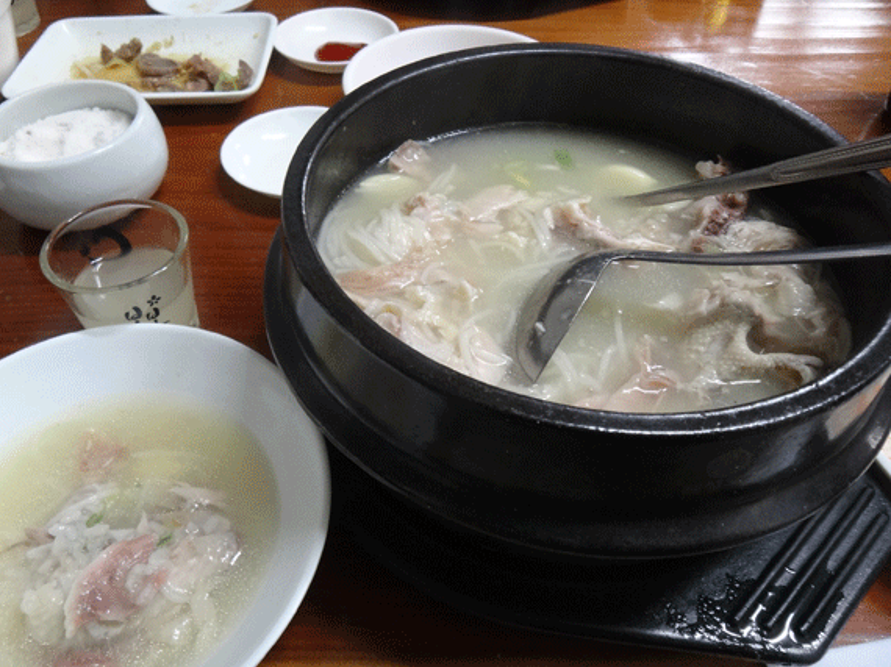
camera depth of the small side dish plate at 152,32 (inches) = 22
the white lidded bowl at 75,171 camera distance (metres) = 0.39
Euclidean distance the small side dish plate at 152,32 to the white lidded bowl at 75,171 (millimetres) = 206
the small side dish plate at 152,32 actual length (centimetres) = 16
